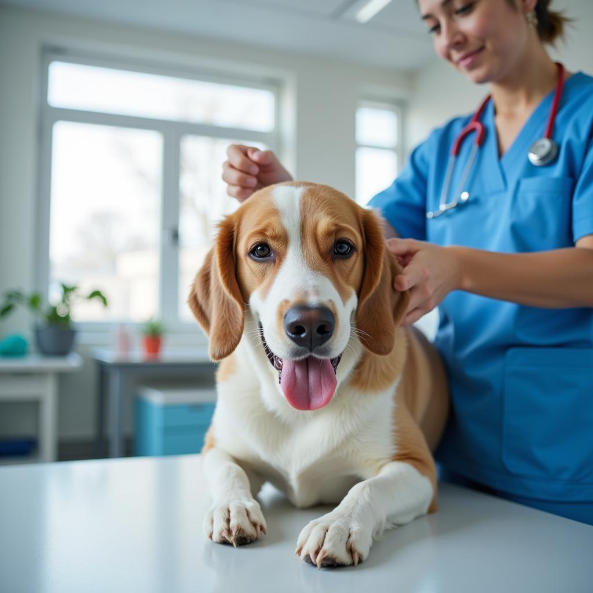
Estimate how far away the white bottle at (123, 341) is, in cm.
380.5
